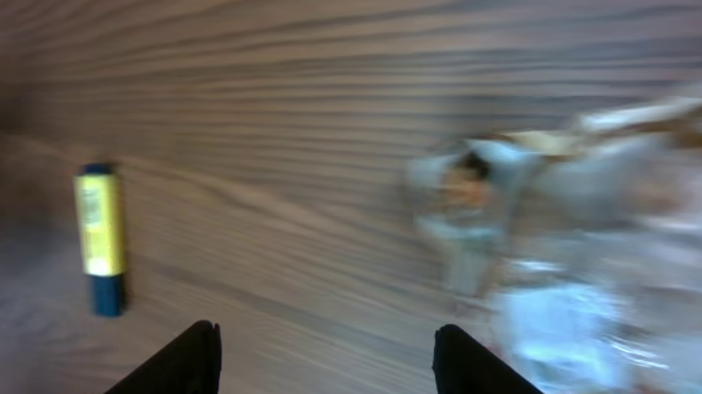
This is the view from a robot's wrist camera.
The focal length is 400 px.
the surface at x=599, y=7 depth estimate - 18.1 centimeters
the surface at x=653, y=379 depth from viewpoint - 18.2 centimeters
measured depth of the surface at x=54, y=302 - 33.5 centimeters
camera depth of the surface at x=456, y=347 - 8.1 centimeters
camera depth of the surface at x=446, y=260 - 22.1 centimeters
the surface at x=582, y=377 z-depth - 18.0 centimeters
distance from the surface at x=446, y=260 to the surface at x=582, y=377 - 7.9 centimeters
